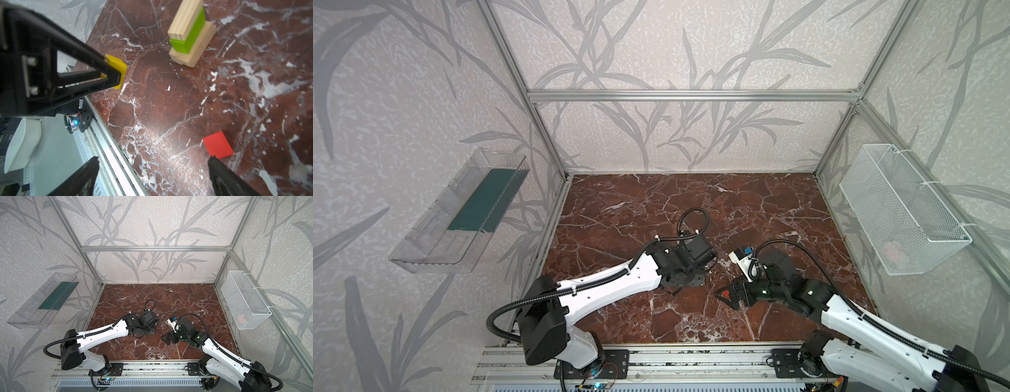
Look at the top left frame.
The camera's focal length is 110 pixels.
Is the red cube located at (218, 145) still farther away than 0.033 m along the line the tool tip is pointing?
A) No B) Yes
B)

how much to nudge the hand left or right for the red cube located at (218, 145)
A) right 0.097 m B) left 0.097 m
A)

